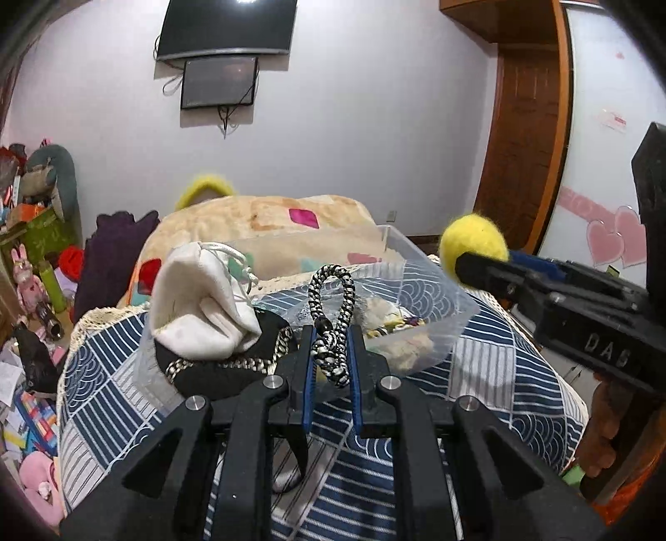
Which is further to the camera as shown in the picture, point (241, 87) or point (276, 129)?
point (276, 129)

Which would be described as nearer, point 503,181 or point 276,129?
point 276,129

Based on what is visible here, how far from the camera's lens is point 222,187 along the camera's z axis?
4.319ft

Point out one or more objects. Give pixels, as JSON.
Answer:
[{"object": "clear box", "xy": [433, 300]}]

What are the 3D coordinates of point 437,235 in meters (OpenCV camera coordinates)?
(0.949, -0.305, 2.199)

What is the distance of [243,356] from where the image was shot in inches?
4.78

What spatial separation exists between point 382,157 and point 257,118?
85.8cm

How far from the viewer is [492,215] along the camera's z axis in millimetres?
1855

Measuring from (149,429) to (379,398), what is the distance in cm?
20.2

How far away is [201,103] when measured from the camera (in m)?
0.976

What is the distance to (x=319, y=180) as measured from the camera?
5.064 ft

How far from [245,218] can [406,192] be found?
1.469 meters

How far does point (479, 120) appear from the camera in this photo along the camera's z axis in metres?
1.687

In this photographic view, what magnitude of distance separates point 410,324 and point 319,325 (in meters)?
0.144

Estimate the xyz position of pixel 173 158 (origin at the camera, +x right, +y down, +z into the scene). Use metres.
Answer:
(-0.891, -0.614, 1.124)

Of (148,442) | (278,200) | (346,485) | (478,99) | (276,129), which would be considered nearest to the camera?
(148,442)

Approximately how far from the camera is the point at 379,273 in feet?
1.119

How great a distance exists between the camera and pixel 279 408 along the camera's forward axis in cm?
7.0
